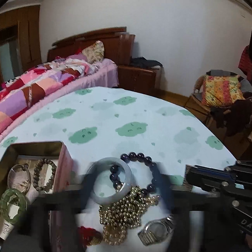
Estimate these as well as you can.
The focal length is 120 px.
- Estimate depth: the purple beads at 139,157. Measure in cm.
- It's about 19.7 cm away.
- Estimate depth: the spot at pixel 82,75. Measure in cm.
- It's about 111.2 cm away.
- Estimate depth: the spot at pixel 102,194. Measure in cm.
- It's about 15.2 cm away.
